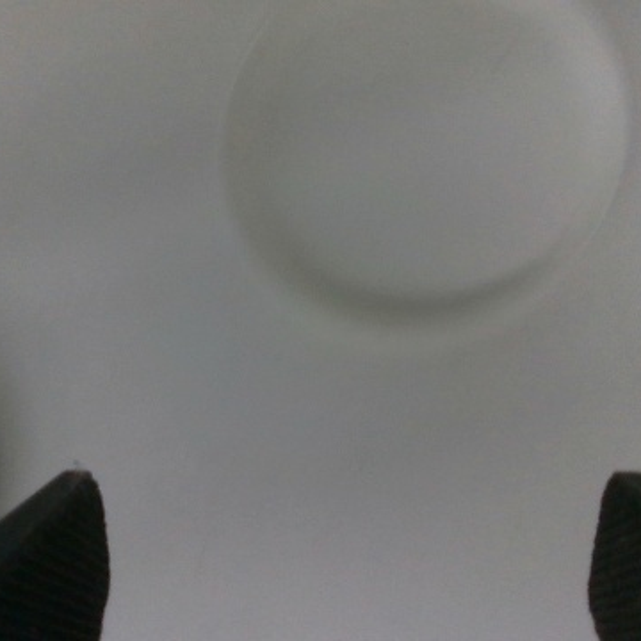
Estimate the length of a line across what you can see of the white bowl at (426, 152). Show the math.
Real span ≈ 18.5 cm
Edges: (227, 163), (622, 163)
Apparent span = 622 - 227 = 395 px
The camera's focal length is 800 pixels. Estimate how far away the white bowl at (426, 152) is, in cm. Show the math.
Distance from the camera = focal length · real span / apparent span = 800 · 18.5 / 395 = 37.5 cm
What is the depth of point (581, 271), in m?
0.365
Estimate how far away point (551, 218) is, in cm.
37.1
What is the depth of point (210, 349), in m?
0.399
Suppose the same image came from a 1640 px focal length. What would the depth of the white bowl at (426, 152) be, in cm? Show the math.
Distance from the camera = focal length · real span / apparent span = 1640 · 18.5 / 395 = 76.8 cm
